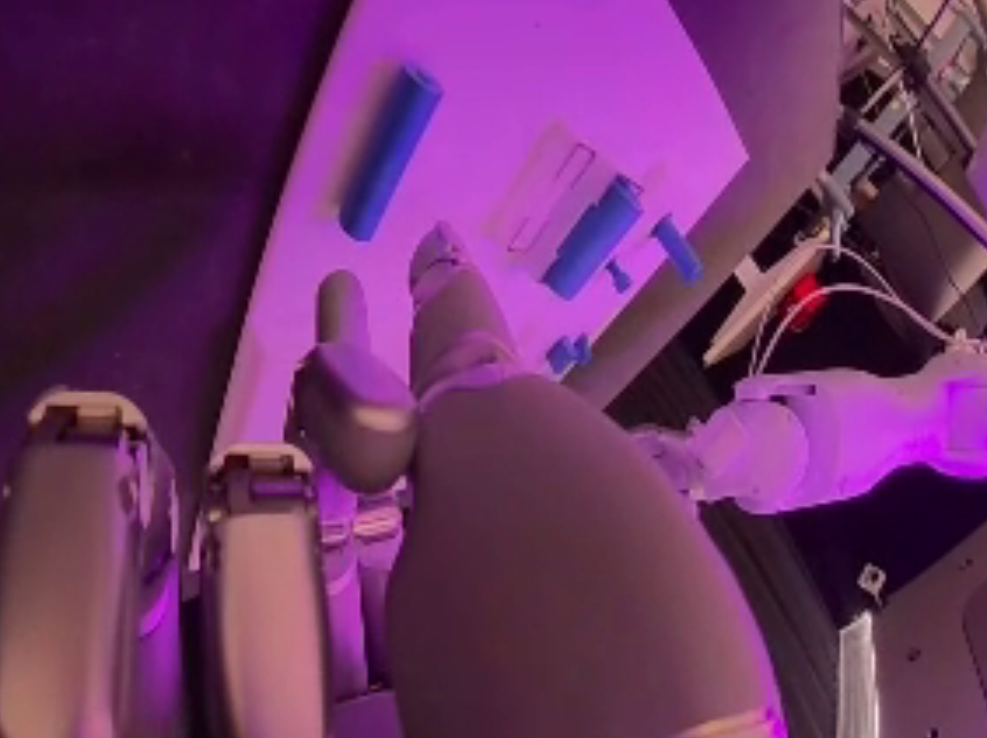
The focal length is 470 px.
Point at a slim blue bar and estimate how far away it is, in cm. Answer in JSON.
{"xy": [390, 148], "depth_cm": 13.4}
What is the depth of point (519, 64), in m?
0.15
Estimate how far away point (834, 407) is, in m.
0.35
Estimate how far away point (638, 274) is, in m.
0.39
